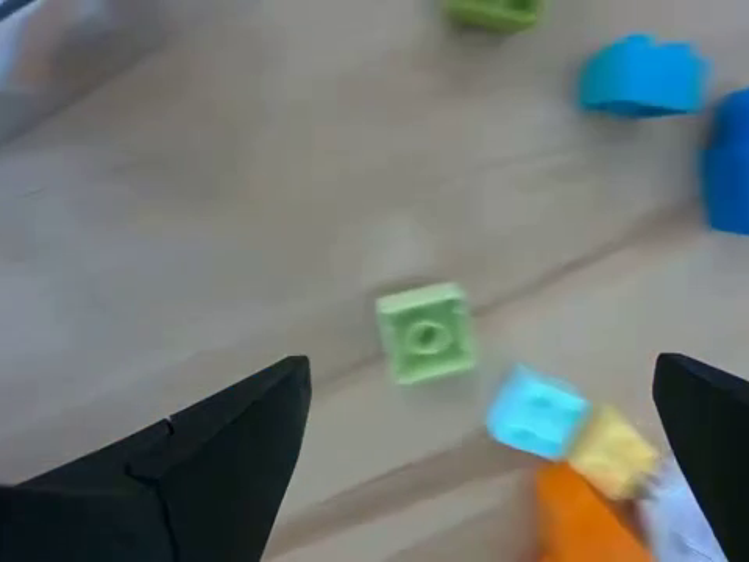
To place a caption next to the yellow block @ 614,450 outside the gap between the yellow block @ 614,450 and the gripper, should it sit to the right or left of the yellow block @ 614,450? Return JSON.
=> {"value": "right"}
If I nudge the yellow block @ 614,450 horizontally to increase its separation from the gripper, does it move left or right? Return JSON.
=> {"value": "right"}
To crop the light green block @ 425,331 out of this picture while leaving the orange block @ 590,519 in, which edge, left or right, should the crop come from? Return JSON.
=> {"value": "left"}
